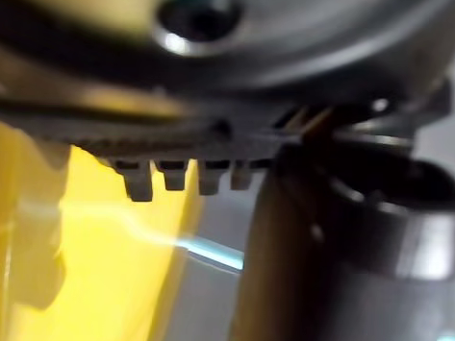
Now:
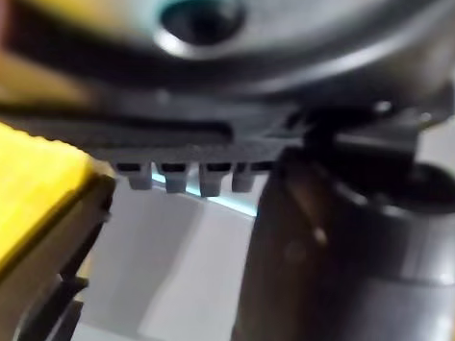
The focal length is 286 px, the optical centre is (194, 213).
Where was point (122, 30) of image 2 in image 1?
moved
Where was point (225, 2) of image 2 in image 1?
moved
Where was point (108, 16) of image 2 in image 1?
moved
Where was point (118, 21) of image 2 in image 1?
moved
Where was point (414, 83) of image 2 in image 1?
on the gripper
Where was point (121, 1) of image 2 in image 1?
moved
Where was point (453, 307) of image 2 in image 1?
on the gripper
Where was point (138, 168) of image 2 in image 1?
on the gripper
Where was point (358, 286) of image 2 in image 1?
on the gripper
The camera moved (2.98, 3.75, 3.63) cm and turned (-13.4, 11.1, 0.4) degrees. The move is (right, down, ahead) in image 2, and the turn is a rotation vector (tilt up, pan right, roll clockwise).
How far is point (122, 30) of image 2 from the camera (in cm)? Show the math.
In image 1: it moved, so can't triangulate
Depth by eye: about 4.6 cm
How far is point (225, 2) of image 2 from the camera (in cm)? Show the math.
In image 1: it moved, so can't triangulate
Depth by eye: about 4.4 cm
